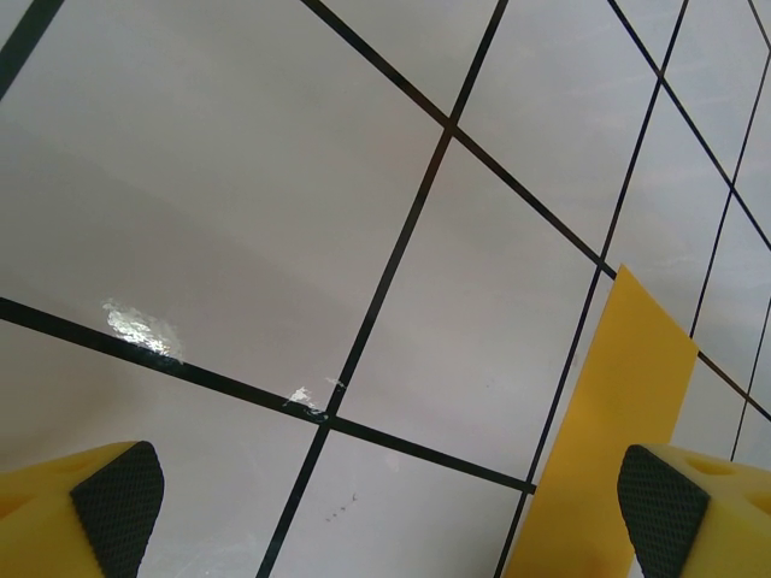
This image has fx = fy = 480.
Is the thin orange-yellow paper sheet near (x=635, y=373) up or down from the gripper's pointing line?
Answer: Down.
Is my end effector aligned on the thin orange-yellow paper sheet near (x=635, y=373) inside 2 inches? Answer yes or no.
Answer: No.
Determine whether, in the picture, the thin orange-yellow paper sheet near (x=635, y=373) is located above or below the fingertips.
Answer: Above.
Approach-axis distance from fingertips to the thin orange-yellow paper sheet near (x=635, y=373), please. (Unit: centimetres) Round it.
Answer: About 12 centimetres.
